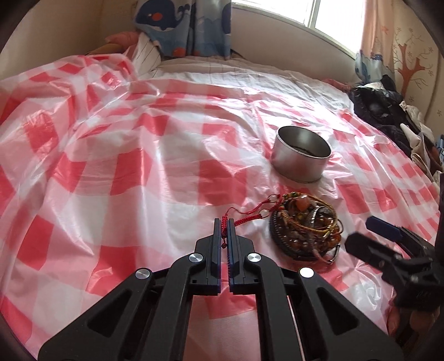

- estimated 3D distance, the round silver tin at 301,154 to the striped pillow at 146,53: 70.3 cm
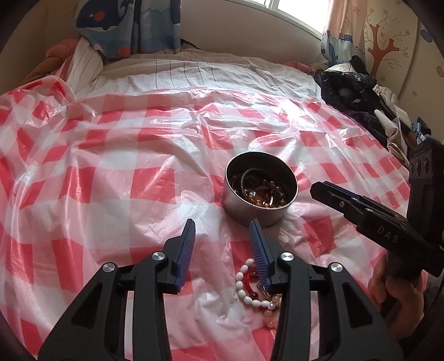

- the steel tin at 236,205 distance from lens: 20.0 cm
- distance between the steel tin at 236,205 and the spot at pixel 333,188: 11.2 cm
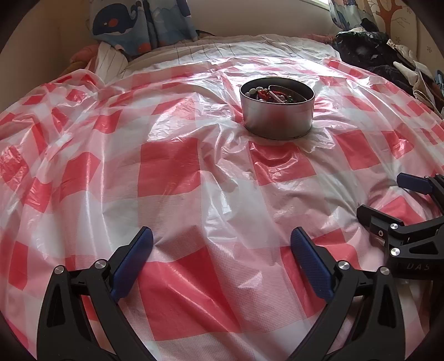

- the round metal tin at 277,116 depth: 17.0 cm
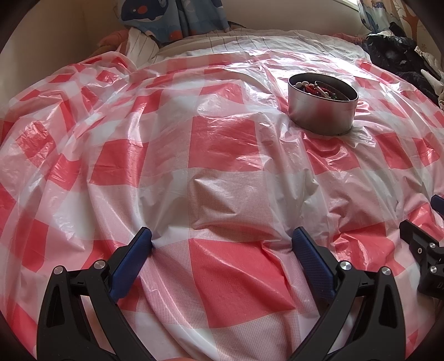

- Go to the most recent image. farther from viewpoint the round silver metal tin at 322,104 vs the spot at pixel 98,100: The spot at pixel 98,100
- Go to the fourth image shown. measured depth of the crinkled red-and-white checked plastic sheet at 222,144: 14.1 cm
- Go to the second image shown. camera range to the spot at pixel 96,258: 12.5 cm
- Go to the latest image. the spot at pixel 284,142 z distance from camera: 14.5 cm
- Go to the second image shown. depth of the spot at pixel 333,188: 14.2 cm
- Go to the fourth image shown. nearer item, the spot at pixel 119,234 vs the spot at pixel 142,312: The spot at pixel 142,312
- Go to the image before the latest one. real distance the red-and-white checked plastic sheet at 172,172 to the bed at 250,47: 71.2 cm
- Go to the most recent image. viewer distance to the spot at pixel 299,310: 6.5 cm
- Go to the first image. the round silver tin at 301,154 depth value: 21.6 cm
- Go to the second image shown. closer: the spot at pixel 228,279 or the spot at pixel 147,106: The spot at pixel 228,279
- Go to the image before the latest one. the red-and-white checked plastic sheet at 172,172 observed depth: 13.8 cm
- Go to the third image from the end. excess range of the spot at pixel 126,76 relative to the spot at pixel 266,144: 15.3 cm
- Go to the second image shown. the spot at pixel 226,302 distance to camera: 13.9 cm
